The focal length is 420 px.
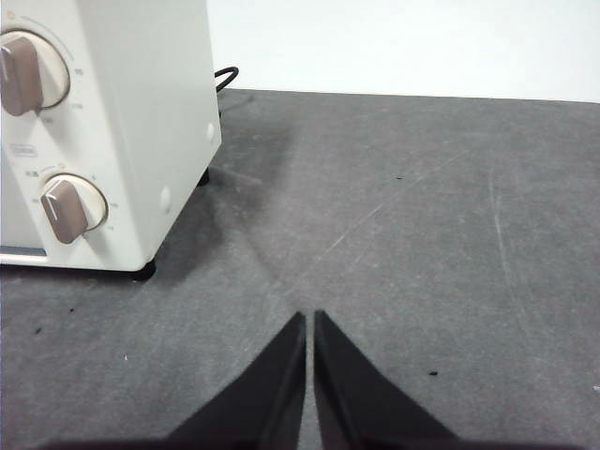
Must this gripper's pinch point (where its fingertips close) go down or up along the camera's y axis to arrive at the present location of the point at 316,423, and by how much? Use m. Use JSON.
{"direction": "down", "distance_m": 0.072}

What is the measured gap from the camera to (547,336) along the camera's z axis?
268 mm

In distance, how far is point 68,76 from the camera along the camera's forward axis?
203mm

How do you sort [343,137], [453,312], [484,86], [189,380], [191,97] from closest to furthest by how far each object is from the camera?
[189,380], [453,312], [191,97], [343,137], [484,86]

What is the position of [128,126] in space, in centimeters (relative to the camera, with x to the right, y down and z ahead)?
(-9.9, -5.4, 23.5)

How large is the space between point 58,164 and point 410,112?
49.3 centimetres

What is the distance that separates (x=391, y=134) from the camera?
539mm

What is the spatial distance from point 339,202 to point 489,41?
398 mm

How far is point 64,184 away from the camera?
0.762 feet

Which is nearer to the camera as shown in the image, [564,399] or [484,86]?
[564,399]

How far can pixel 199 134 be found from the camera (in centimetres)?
35.8

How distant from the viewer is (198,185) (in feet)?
1.374

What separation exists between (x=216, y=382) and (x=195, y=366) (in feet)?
0.057

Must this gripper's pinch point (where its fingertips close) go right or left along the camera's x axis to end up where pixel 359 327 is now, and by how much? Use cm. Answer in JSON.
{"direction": "right", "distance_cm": 3.2}

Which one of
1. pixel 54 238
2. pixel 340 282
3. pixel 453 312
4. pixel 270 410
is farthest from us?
pixel 340 282

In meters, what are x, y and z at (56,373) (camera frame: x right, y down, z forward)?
(-0.141, 0.084, 0.239)

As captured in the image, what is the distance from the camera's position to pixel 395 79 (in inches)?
25.81

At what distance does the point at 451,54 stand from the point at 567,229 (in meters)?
0.363

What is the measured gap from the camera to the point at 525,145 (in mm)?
518

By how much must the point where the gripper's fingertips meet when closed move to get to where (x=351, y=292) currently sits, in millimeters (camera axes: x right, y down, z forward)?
(30, 19, 174)

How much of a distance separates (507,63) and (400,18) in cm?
17.2

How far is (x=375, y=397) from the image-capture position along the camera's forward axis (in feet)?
0.252

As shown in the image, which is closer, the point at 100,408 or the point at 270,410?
the point at 270,410

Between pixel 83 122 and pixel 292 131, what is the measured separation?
346 millimetres

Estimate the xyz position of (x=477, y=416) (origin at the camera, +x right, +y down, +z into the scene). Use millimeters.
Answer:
(89, 101, 222)

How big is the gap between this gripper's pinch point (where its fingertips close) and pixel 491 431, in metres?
0.151
